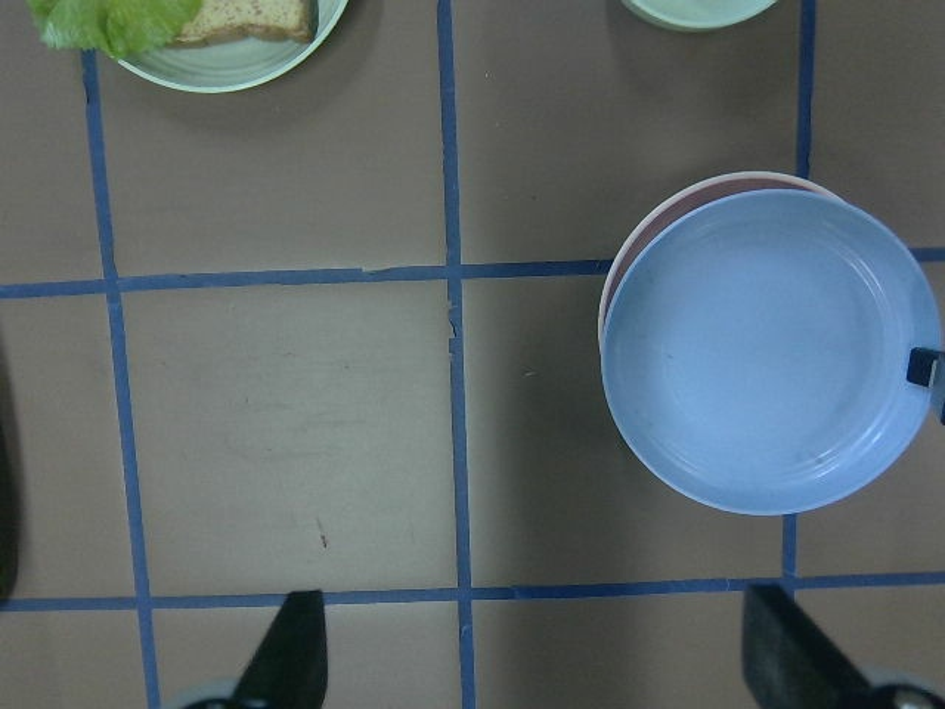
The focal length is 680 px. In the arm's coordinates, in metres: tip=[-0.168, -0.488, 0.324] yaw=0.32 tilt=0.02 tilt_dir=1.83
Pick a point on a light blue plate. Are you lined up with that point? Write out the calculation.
Light blue plate: pixel (765, 324)
Spot straight below the gripper: (497, 396)
Offset right in the image ~ 0.186 m
Offset up in the image ~ 0.048 m
Image right, in the arm's axes = (cos(yaw), sin(yaw)) = (cos(0.32), sin(0.32)) = (0.949, 0.315)
Image up, in the arm's axes = (-sin(yaw), cos(yaw)) = (-0.315, 0.949)
Move = offset right * image right + offset up * image up = 0.186 * (0.949, 0.315) + 0.048 * (-0.315, 0.949) = (0.161, 0.104) m
New position = tip + move = (-0.168, -0.488) + (0.161, 0.104) = (-0.007, -0.384) m
Length of the move = sqrt(0.161**2 + 0.104**2) = 0.192 m
Lined up (within 0.02 m)? 0.192 >= 0.02, so no
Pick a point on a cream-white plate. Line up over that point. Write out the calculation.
Cream-white plate: pixel (241, 65)
Spot straight below the gripper: (497, 396)
Offset right in the image ~ -0.165 m
Offset up in the image ~ 0.225 m
Image right, in the arm's axes = (cos(yaw), sin(yaw)) = (cos(0.32), sin(0.32)) = (0.949, 0.315)
Image up, in the arm's axes = (-sin(yaw), cos(yaw)) = (-0.315, 0.949)
Move = offset right * image right + offset up * image up = -0.165 * (0.949, 0.315) + 0.225 * (-0.315, 0.949) = (-0.227, 0.162) m
New position = tip + move = (-0.168, -0.488) + (-0.227, 0.162) = (-0.395, -0.326) m
Length of the move = sqrt((-0.227)**2 + 0.162**2) = 0.279 m
Lined up to begin with (within 0.02 m)? 0.279 >= 0.02, so no
